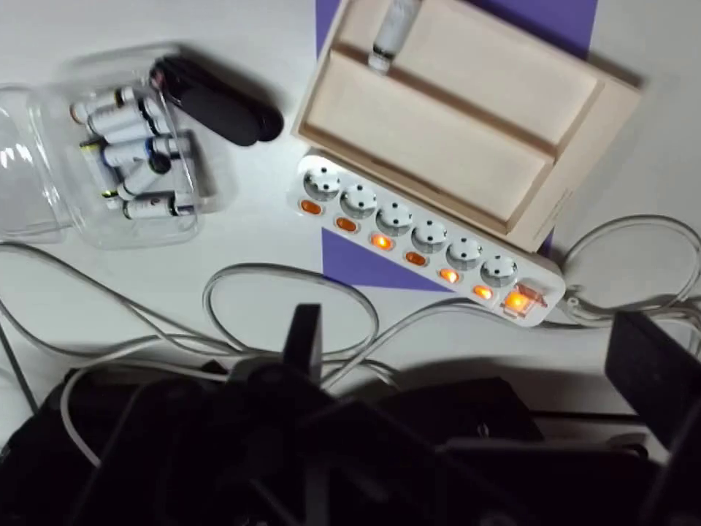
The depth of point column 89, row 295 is 72.0 centimetres.
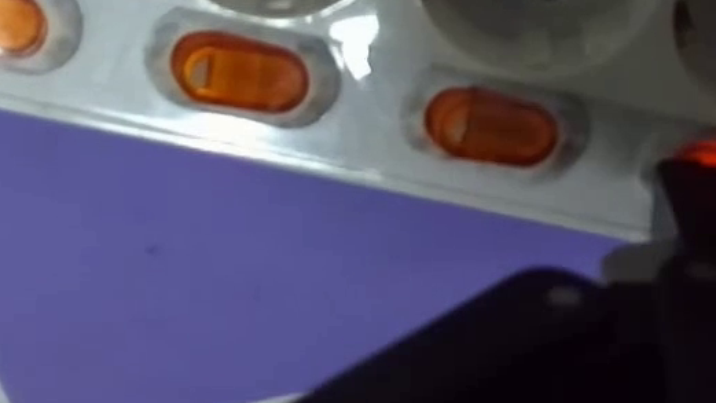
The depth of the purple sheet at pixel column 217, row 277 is 23.1 centimetres.
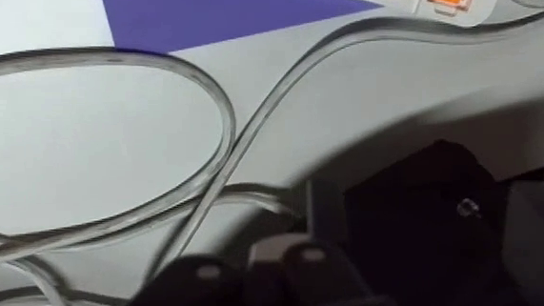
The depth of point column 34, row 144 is 48.8 centimetres.
